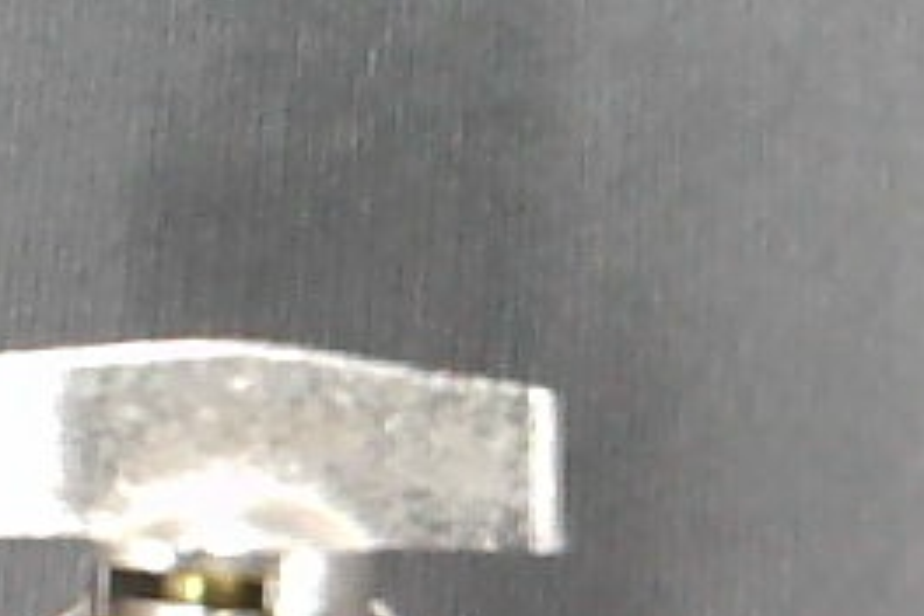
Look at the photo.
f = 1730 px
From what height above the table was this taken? 27.5cm
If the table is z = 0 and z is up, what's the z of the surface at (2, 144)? 0.0cm
